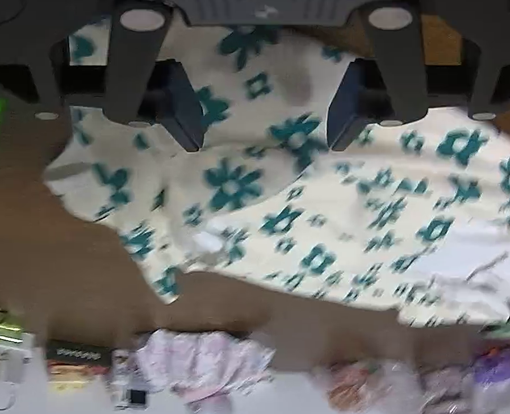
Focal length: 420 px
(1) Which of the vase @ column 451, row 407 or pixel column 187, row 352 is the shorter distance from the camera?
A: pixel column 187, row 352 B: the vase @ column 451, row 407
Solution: A: pixel column 187, row 352
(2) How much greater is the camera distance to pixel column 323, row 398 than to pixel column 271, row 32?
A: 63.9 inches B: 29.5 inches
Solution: B: 29.5 inches
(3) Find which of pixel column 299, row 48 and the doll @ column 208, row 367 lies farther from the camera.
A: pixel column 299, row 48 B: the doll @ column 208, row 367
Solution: B: the doll @ column 208, row 367
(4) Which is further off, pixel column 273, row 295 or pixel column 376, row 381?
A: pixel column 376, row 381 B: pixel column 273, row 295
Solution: A: pixel column 376, row 381
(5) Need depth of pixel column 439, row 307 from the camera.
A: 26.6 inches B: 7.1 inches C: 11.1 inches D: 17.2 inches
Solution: D: 17.2 inches
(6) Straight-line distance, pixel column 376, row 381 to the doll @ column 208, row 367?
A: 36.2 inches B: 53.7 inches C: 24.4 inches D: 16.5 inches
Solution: D: 16.5 inches
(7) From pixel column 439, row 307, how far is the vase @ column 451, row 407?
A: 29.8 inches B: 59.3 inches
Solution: A: 29.8 inches
